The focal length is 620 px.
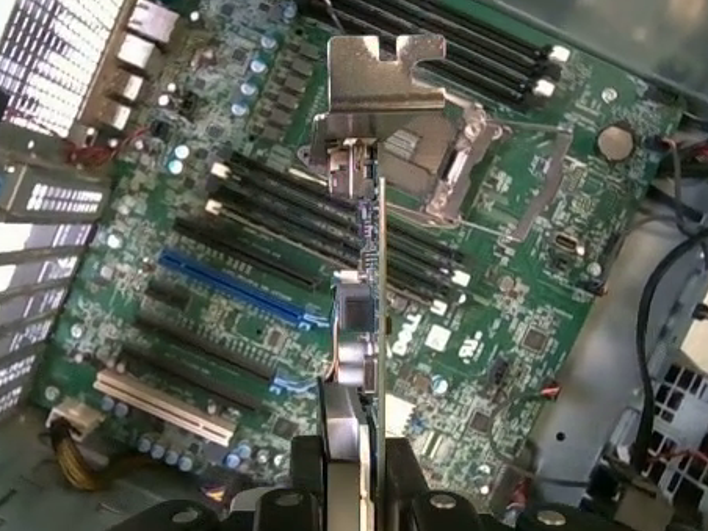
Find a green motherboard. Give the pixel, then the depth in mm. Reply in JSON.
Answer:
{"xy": [539, 199], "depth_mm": 305}

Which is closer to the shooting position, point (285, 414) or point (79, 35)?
point (79, 35)

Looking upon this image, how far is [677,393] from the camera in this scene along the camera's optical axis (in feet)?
1.179

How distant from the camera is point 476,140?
1.159ft

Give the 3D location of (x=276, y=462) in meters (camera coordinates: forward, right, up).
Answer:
(0.365, -0.047, -0.118)

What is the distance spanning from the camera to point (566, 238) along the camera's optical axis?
35.5cm

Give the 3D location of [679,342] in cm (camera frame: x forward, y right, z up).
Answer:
(29.2, 14.8, -3.5)

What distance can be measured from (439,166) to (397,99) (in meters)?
0.229

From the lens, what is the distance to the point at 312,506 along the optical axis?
10.4 centimetres

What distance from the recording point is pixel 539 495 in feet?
1.248

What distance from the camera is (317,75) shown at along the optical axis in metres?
0.353

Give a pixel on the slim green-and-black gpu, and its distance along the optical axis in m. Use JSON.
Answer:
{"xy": [356, 332], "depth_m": 0.150}

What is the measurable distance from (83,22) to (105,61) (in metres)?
0.036

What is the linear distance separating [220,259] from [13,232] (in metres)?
0.121

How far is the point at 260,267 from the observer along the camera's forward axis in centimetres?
34.7

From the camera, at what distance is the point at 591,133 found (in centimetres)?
36.3

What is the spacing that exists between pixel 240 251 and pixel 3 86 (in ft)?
0.513
